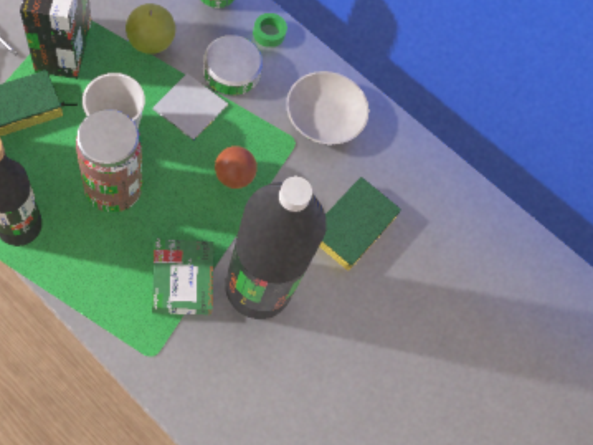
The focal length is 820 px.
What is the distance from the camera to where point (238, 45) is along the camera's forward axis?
1.161m

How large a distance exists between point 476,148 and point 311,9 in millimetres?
371

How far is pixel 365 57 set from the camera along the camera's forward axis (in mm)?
1418

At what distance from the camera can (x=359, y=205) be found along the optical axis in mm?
1110

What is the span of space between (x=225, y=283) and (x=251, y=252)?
0.211 m

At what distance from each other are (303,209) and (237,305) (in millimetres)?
279

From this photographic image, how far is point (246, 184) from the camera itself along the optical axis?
1.092 meters

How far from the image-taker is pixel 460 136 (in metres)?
1.394

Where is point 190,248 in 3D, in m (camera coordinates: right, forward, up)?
(-0.136, 1.048, -0.034)

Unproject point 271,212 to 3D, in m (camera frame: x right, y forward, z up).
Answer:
(-0.025, 0.816, 0.010)

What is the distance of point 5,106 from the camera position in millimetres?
1073

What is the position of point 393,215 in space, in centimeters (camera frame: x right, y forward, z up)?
(12.8, 111.2, 1.0)

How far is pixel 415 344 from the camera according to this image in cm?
108.1

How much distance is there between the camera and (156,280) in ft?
3.365

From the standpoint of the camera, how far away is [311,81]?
3.866 ft
